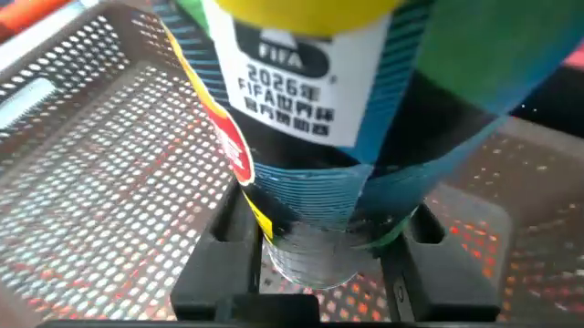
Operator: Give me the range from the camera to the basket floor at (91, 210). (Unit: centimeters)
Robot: 30.7 centimeters
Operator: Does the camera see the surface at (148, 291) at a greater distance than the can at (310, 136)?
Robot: Yes
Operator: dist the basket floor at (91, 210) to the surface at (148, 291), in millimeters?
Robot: 110 millimeters
